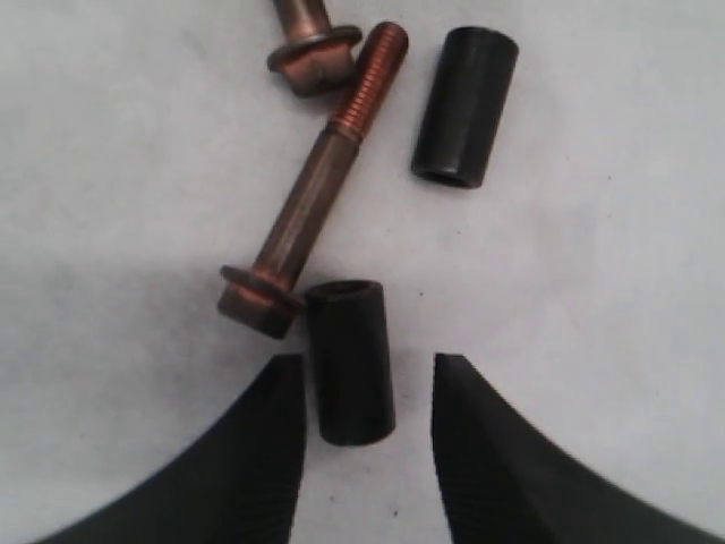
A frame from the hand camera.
Distance, the white sheet at (589, 285) to the loose bolt at (308, 221)?
A. 19.4 cm
B. 37.0 cm
C. 5.4 cm
D. 10.2 cm
D

Say the depth of point (360, 59).
A. 8.7 cm
B. 13.3 cm
B

camera to the white sheet at (589, 285) distance pls
A. 17.9 cm
B. 9.7 cm
C. 5.3 cm
A

Depth reading at the loose bolt at (308, 221)?
A. 12.4 cm
B. 2.8 cm
C. 1.3 cm
D. 5.9 cm
A

Say the depth of point (189, 156).
A. 5.5 cm
B. 12.8 cm
C. 8.4 cm
B

Give the depth of point (462, 388) relative to the camera.
A. 17.9 cm
B. 9.8 cm
C. 32.5 cm
B

